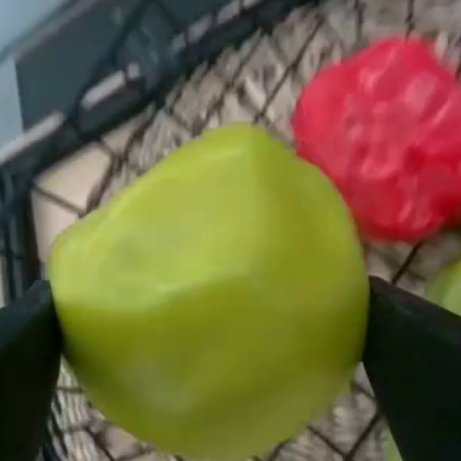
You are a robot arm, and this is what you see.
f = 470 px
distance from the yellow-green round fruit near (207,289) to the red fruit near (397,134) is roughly 13.2 centimeters
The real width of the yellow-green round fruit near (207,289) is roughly 7.1 centimeters.
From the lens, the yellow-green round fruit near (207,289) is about 8.7 centimeters away.
